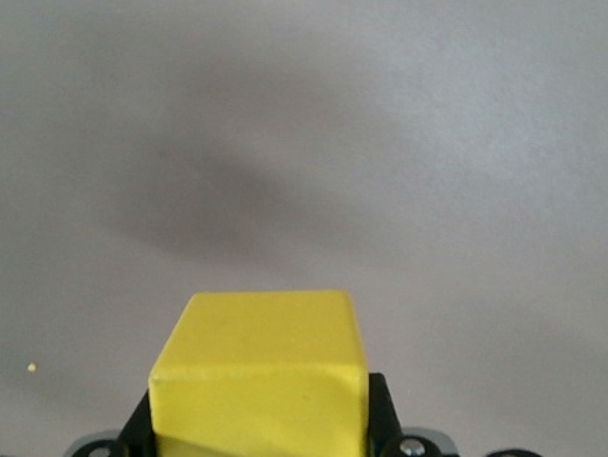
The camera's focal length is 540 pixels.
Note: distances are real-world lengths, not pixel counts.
- Judging from the image, how far is point column 164, row 80 from point column 481, row 327? Answer in a sentence.
- distance from point column 164, row 80 to point column 481, row 327 is roughly 23 centimetres
- Point column 69, row 85 and point column 453, row 101: distance? Answer in a sentence.
- Going straight from point column 69, row 85 to point column 453, row 101 covers 21 centimetres.
- Please report the distance between the lens and the block at column 262, row 410. Answer in a sentence.
- The picture puts the block at column 262, row 410 at a depth of 13 centimetres.
